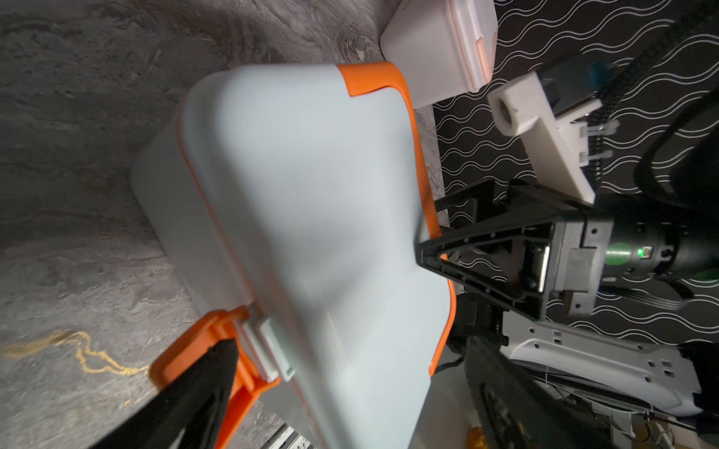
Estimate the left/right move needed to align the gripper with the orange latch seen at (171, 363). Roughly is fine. 6 centimetres to the left
